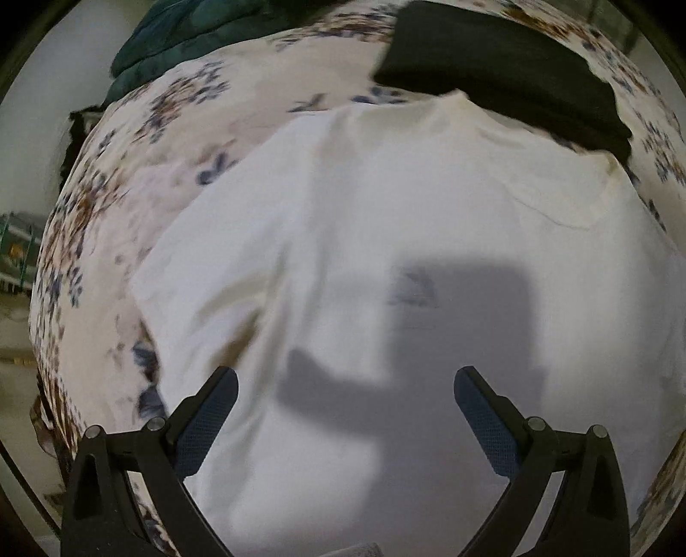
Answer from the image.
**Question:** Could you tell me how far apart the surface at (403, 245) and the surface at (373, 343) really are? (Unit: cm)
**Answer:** 6.6 cm

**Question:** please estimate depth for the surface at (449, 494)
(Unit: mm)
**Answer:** 129 mm

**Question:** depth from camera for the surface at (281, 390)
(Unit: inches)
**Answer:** 6.3 in

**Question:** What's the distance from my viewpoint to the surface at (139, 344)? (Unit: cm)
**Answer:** 18.3 cm

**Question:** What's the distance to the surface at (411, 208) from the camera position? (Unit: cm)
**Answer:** 17.3 cm

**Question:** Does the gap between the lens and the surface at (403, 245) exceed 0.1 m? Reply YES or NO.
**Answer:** YES

